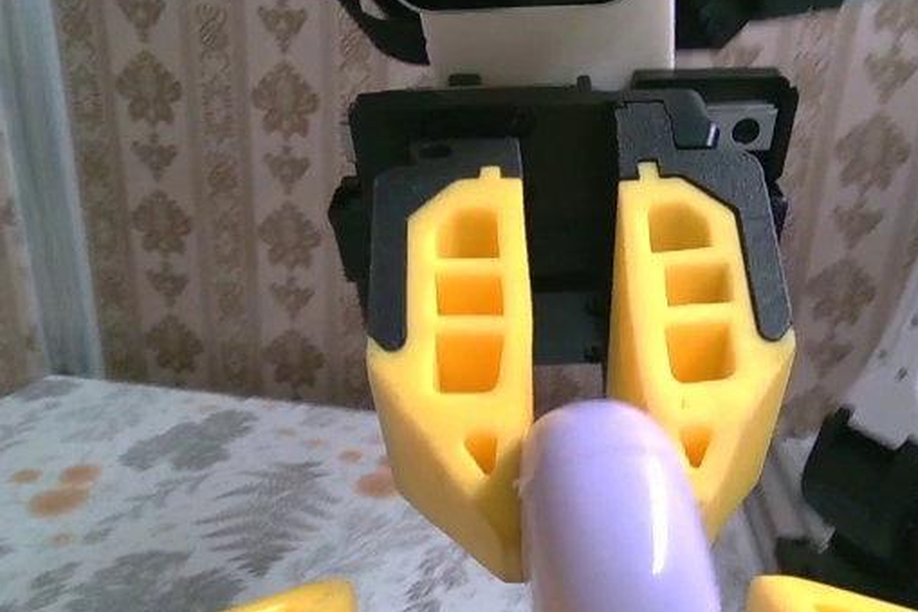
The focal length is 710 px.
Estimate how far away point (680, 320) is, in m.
0.110
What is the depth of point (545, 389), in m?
0.755
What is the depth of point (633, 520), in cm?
7.6
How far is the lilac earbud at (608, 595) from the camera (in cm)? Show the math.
Physical size ≈ 2.0 cm
Edges: (534, 607), (715, 579)
Apparent size = √((715 - 534)² + (607 - 579)²) = 183 px
Distance = focal length × physical size / apparent size = 710 × 2.0 / 183 = 7.8 cm
